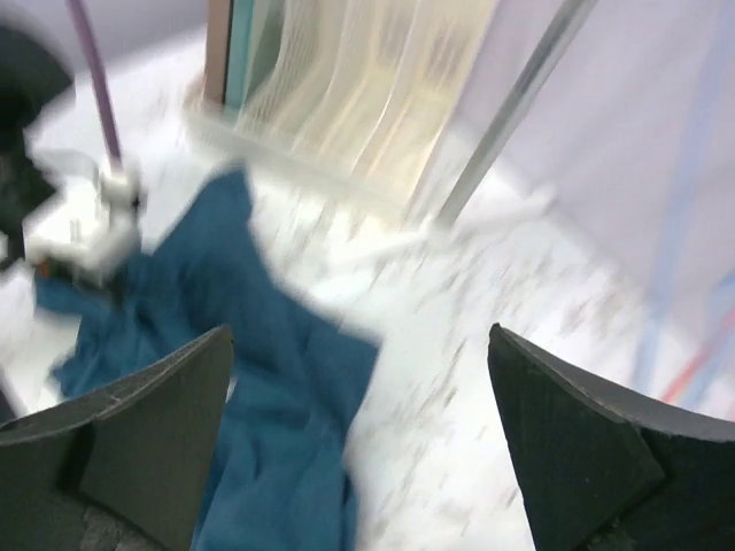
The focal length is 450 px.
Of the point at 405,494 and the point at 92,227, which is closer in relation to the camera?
the point at 92,227

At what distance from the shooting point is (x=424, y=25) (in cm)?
60.3

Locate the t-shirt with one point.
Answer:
(254,380)

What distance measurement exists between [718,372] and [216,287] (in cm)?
67.4

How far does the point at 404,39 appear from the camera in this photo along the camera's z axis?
25.50 inches

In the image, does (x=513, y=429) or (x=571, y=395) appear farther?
(x=513, y=429)

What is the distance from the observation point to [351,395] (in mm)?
536

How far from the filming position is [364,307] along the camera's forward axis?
0.60 metres

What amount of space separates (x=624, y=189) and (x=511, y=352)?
1.765 ft

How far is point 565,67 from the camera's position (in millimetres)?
536

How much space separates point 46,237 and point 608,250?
2.130 ft

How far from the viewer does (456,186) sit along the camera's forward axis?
51.4 cm

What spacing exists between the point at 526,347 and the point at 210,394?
8.8 centimetres

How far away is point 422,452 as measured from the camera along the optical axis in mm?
530

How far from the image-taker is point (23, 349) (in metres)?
0.52

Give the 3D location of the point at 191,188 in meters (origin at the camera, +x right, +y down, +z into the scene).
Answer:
(-0.252, -0.127, 0.648)

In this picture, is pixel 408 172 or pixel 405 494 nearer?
pixel 405 494

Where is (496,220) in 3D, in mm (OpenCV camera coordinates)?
(198, -84, 676)
